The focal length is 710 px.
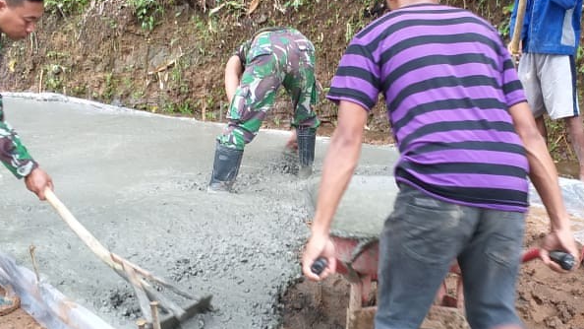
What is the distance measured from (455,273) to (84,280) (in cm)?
164

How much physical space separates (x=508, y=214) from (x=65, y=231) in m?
2.46

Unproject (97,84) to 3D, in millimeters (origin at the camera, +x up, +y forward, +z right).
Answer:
(851, 7627, -2037)

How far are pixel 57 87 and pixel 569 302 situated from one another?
6420 mm

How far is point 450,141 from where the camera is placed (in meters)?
1.74

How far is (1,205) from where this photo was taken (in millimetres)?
3989

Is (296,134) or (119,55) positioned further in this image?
(119,55)

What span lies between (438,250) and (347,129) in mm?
384

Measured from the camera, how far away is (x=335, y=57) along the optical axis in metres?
6.42

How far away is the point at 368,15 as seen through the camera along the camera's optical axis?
20.7 feet

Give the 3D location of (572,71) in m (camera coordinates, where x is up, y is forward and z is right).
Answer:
(0.53, 3.94, 1.62)

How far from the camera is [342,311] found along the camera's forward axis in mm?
2817

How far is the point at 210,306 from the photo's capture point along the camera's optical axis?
2805mm

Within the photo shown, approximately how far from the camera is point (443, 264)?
1770 mm

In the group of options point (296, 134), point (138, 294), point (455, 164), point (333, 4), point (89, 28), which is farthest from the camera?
point (89, 28)

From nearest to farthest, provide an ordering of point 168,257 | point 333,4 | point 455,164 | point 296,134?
point 455,164 → point 168,257 → point 296,134 → point 333,4

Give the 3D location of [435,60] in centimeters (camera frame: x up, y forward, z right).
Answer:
(26, 175, 36)

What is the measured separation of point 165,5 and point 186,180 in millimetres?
3772

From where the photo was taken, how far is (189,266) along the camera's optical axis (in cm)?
317

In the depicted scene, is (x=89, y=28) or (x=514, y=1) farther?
(x=89, y=28)

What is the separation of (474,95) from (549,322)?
4.41 ft

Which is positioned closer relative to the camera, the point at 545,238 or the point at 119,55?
the point at 545,238

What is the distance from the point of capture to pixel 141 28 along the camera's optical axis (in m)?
7.67
